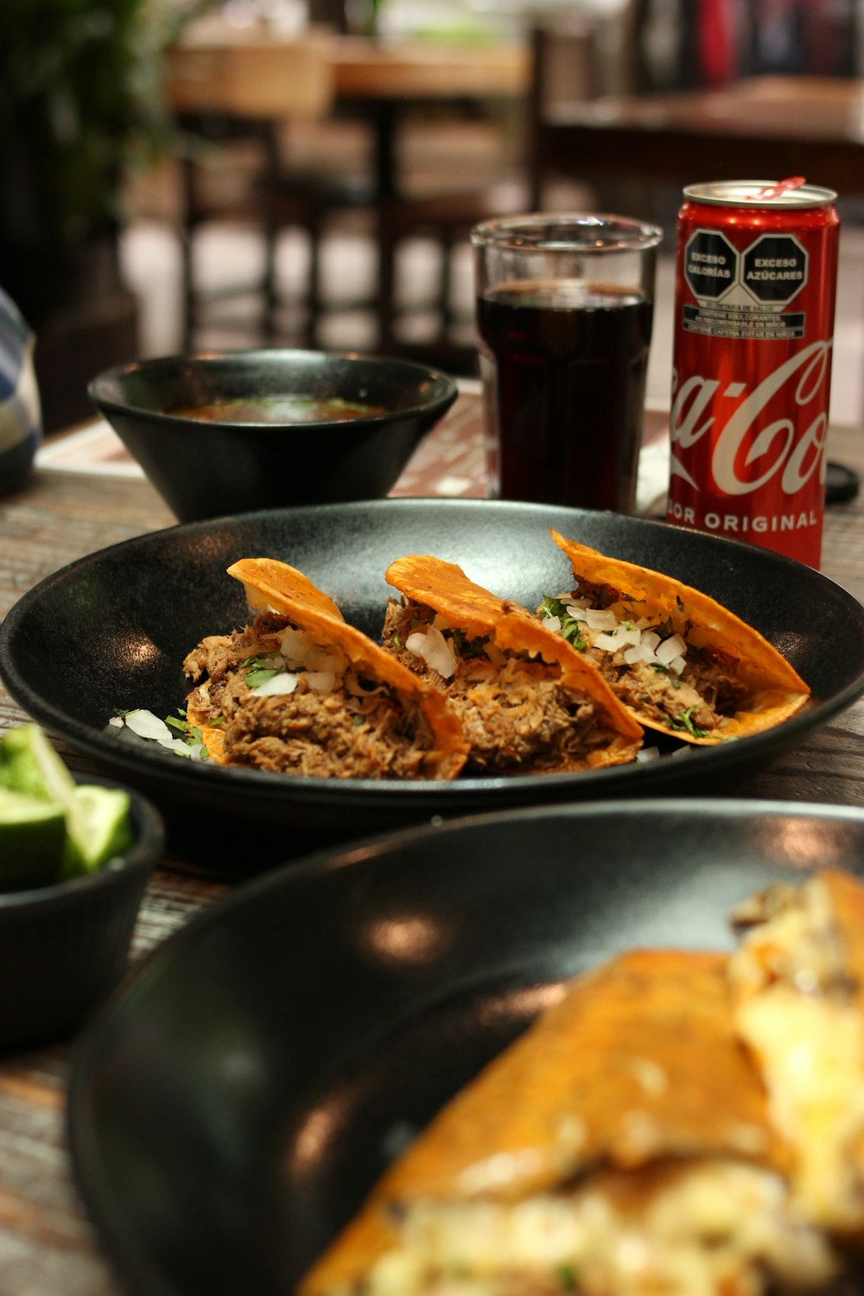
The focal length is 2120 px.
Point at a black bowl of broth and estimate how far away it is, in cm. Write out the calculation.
Position in the image: (271, 424)
Opposite edges: (113, 427), (436, 422)
Size in the image = √((436 - 113)² + (427 - 422)²) = 323 px
Real size ≈ 13.3 cm
Depth = focal length × real size / size in the image = 2120 × 13.3 / 323 = 87.3 cm
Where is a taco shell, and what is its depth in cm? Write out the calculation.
Position in the image: (352, 644)
Opposite edges: (228, 572), (464, 746)
Size in the image = √((464 - 228)² + (746 - 572)²) = 293 px
Real size ≈ 9.7 cm
Depth = focal length × real size / size in the image = 2120 × 9.7 / 293 = 70.2 cm
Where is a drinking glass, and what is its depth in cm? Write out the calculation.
Position in the image: (565, 352)
Opposite edges: (565, 215), (565, 503)
Size in the image = 503 - 215 = 288 px
Real size ≈ 12.0 cm
Depth = focal length × real size / size in the image = 2120 × 12.0 / 288 = 88.3 cm
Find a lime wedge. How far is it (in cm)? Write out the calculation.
Position in the image: (98, 829)
Opposite edges: (79, 873), (113, 788)
Size in the image = √((113 - 79)² + (873 - 788)²) = 92 px
Real size ≈ 2.5 cm
Depth = focal length × real size / size in the image = 2120 × 2.5 / 92 = 57.6 cm
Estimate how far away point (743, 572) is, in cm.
78.0
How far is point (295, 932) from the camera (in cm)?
56.3
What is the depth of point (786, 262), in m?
0.766
